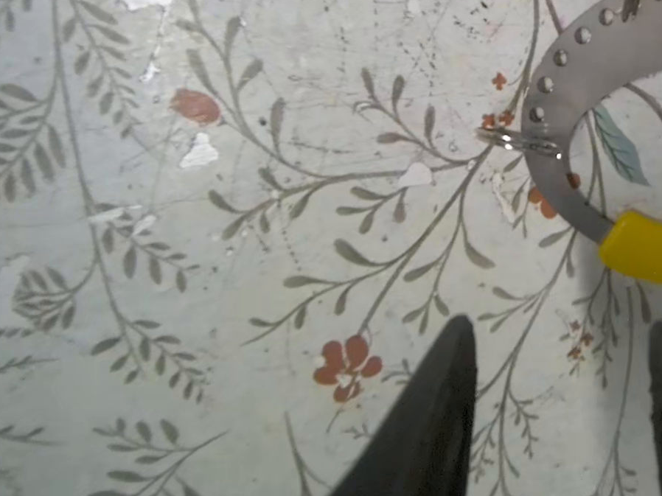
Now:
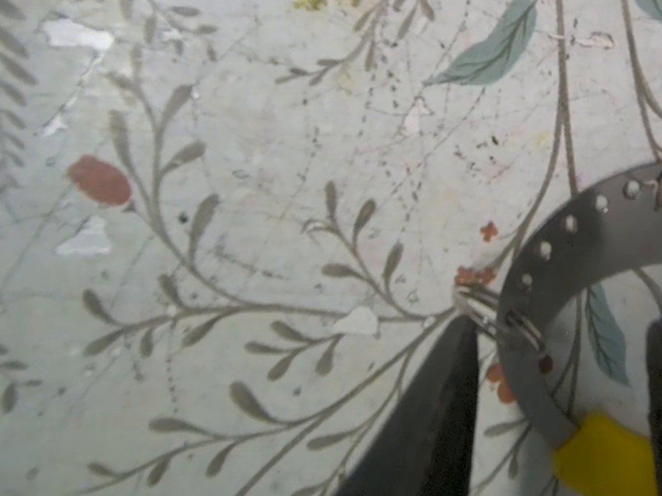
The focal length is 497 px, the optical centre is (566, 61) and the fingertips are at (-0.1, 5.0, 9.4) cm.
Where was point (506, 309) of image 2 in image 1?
[529, 139]
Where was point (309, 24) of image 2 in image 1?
out of view
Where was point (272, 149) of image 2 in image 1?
[312, 53]
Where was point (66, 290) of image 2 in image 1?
[196, 193]
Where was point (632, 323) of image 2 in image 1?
[639, 133]
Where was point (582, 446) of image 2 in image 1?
[621, 237]
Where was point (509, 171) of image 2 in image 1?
[502, 27]
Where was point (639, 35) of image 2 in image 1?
out of view
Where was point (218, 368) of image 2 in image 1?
[321, 231]
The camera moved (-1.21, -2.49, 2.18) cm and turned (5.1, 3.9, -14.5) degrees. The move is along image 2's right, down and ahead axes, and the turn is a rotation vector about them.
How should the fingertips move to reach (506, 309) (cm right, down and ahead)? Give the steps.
Same point in image 1: (529, 139)
Lens distortion: small
Without the rotation = (529, 139) rotated by (-5.1, -3.9, 14.5) degrees = (470, 169)
Disparity in y = 169 - 309 = -140 px
Pixels from centre = 169 - 61 = 108 px
Depth = (focal length * move down - pixels from centre * move ahead) / disparity = (497 * (-2.49) - 108 * 2.18) / (-140) = (-1237.53 - 235.44) / (-140) = -1472.97 / (-140) = 10.5 cm
Right of the camera ≈ -1.3 cm
Down from the camera ≈ 4.9 cm
Offset = (right, down, depth) - fingertips = (-1.3, 4.9, 10.5) - (-0.1, 5.0, 9.4) = (-1.2, -0.1, 1.1) cm
Would closing now pinch that exact spot? maybe
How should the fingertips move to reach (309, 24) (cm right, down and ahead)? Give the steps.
Same point in image 1: out of view, so can't triangulate
Depth ≈ 9.8 cm
Right of the camera = (x - centre x) * depth / focal length = (309 - 566) * 9.8 / 497 = -5.1 cm
Down from the camera = (y - centre y) * depth / focal length = (24 - 61) * 9.8 / 497 = -0.7 cm
Offset = (right, down, depth) - fingertips = (-5.1, -0.7, 9.8) - (-0.1, 5.0, 9.4) = (-5.0, -5.7, 0.4) cm
Would closing now pinch that exact spot? no
